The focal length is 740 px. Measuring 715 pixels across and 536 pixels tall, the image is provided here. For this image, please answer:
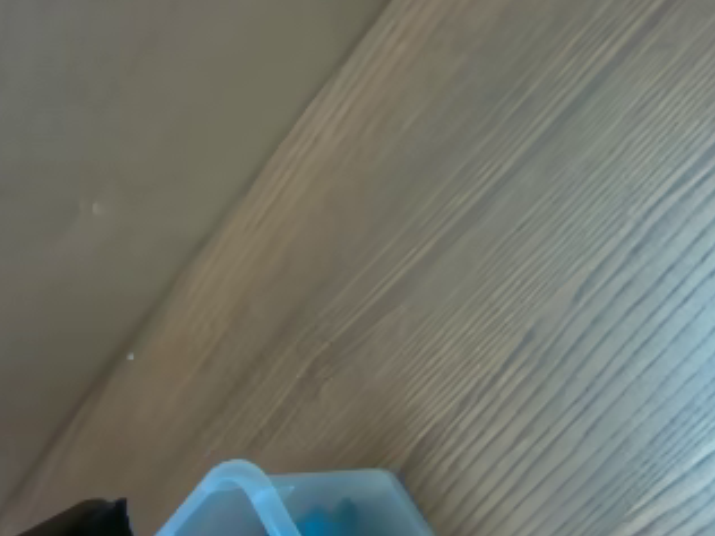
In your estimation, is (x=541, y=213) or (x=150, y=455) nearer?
(x=541, y=213)

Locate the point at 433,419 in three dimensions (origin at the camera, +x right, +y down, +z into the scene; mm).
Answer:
(52, 101, 489)

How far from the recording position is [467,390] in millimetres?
475

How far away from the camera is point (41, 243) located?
0.565 m

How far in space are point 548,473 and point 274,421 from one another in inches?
8.91

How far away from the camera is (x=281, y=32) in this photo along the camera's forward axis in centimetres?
53.1

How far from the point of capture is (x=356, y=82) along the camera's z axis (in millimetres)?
557

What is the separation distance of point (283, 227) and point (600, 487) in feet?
1.014

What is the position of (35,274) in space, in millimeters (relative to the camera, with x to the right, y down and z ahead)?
(-233, 5, 582)

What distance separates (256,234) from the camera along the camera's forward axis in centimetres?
60.6

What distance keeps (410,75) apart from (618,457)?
297 millimetres

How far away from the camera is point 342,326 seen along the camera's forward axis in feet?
1.781

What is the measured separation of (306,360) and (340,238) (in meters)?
0.095

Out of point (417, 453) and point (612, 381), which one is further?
point (417, 453)

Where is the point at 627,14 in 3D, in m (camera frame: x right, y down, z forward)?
(0.165, -0.155, 0.430)

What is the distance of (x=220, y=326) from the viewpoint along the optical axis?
0.621 metres

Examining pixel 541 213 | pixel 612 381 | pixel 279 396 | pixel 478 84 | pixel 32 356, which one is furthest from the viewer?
pixel 32 356

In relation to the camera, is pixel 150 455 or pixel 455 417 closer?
pixel 455 417

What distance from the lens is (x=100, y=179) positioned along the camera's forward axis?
55.0 centimetres

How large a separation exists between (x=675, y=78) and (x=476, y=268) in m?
0.170

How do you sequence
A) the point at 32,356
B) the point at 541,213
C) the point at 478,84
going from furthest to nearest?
the point at 32,356 > the point at 478,84 > the point at 541,213

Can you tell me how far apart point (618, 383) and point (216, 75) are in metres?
0.341

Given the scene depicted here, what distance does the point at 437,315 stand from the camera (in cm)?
49.4
